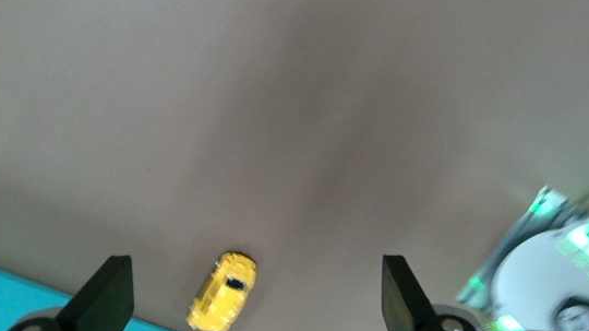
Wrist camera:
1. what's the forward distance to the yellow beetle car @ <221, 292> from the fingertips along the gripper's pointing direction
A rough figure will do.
23 centimetres
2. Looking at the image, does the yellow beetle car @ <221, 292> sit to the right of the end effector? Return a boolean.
false
